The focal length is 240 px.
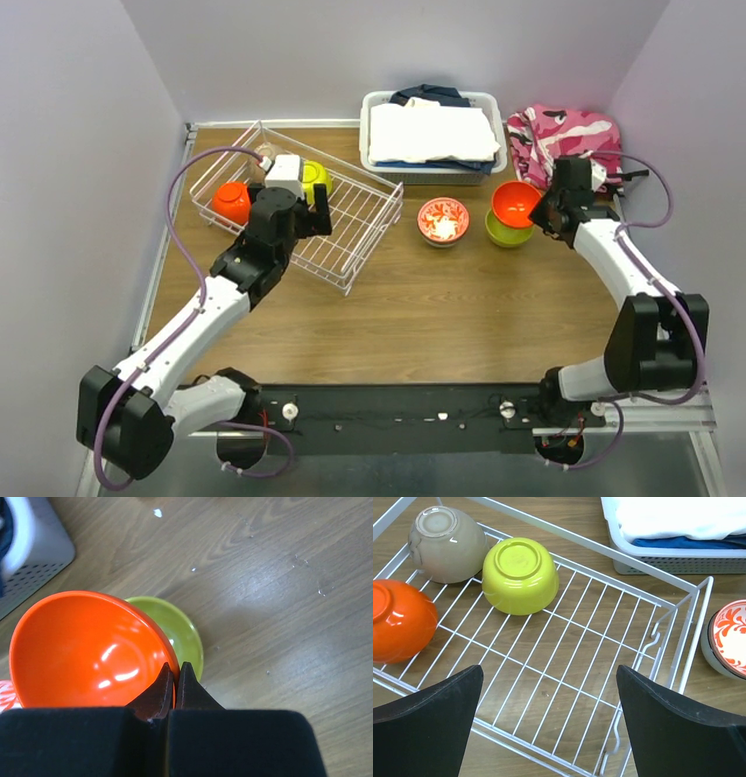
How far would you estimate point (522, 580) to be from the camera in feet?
0.995

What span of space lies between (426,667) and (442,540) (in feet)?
0.584

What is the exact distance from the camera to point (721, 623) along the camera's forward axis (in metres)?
0.365

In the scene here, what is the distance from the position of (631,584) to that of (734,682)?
230 millimetres

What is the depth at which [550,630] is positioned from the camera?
38.3 centimetres

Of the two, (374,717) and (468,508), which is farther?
(468,508)

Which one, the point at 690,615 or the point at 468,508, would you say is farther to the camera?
the point at 468,508

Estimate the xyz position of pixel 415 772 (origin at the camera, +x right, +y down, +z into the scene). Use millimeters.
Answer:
(-50, 47, 81)

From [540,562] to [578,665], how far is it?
0.159 meters

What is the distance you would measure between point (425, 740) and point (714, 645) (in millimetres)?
353

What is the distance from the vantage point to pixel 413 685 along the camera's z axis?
334 mm

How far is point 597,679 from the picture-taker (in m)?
0.361

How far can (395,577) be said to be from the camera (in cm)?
39.0

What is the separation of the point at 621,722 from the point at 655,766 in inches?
10.52

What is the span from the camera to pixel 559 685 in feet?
1.147

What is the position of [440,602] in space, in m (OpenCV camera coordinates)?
(-0.192, -0.056, 0.383)

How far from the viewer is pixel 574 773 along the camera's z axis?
313mm

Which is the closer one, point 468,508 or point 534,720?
point 534,720

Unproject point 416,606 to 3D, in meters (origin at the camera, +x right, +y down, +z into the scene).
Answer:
(-0.175, -0.038, 0.290)

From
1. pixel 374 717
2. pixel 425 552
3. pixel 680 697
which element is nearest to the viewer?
pixel 374 717

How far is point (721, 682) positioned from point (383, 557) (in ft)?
1.957

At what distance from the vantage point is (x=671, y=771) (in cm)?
7.8

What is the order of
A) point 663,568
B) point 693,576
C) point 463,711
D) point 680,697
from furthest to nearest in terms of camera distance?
1. point 693,576
2. point 663,568
3. point 463,711
4. point 680,697
